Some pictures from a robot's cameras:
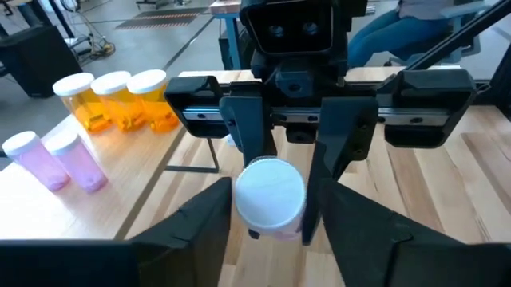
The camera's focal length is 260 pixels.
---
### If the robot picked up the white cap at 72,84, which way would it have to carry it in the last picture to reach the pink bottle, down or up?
Down

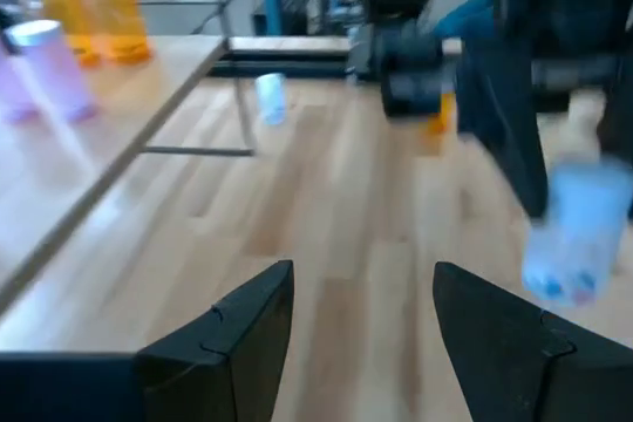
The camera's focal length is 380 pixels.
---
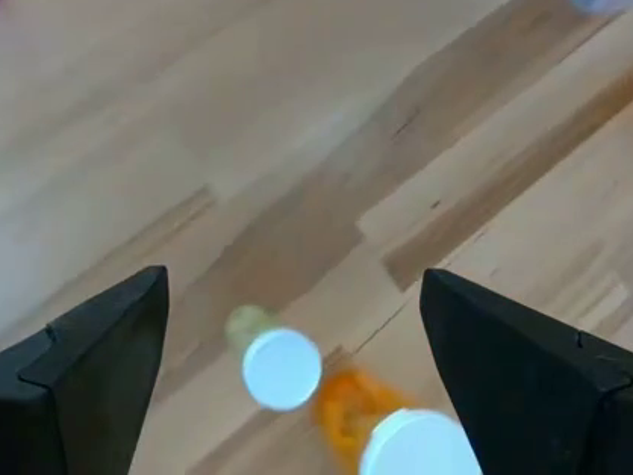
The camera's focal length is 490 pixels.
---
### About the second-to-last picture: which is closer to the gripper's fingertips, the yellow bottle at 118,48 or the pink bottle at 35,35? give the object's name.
The pink bottle

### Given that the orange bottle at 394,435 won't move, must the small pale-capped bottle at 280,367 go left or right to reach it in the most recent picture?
Right

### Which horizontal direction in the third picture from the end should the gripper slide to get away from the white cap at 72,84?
Right

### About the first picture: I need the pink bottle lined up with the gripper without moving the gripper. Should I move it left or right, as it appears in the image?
Right

